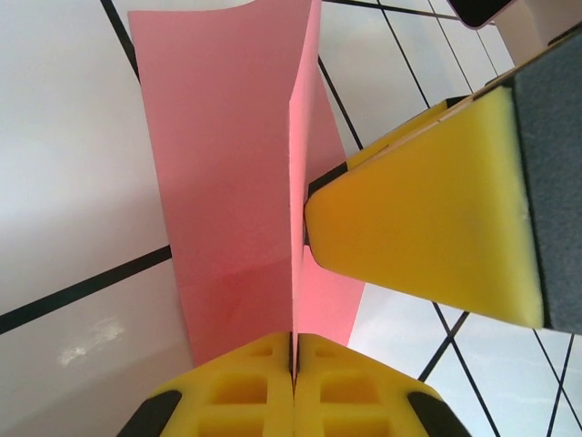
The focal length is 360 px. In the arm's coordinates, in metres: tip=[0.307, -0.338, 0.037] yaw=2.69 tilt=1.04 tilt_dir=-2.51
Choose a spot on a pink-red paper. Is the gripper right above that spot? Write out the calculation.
Pink-red paper: at (243, 131)
Going straight down, the gripper lands at: (294, 351)
Error right in the picture: about -0.008 m
Error up in the picture: about 0.078 m
Picture right, in the arm's axes = (cos(yaw), sin(yaw)) = (cos(2.69), sin(2.69)) = (-0.900, 0.436)
Picture up, in the arm's axes = (-sin(yaw), cos(yaw)) = (-0.436, -0.900)
Move = error right * picture right + error up * picture up = -0.008 * (-0.900, 0.436) + 0.078 * (-0.436, -0.900) = (-0.027, -0.074) m
Target = tip + move = (0.307, -0.338) + (-0.027, -0.074) = (0.280, -0.412) m
Distance to move = sqrt((-0.027)^2 + (-0.074)^2) = 0.079 m
Lined up (within 0.02 m)? 0.079 >= 0.02, so no
